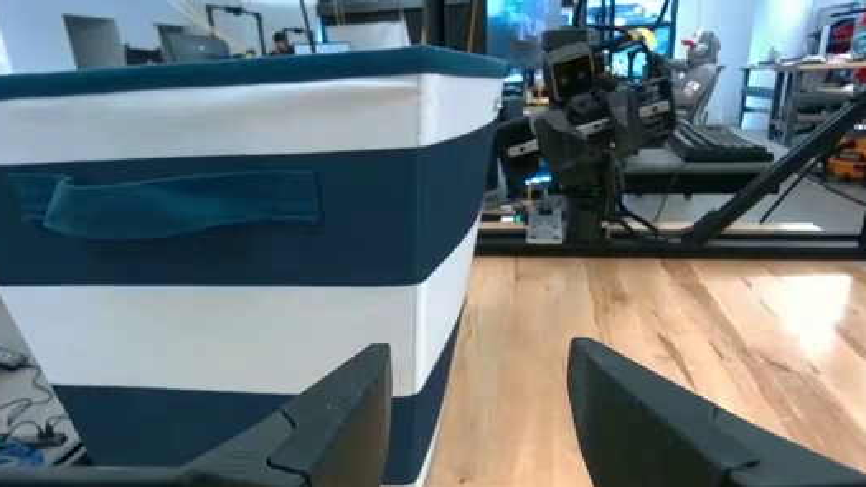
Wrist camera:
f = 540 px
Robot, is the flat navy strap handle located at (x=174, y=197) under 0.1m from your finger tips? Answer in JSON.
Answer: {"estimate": false}
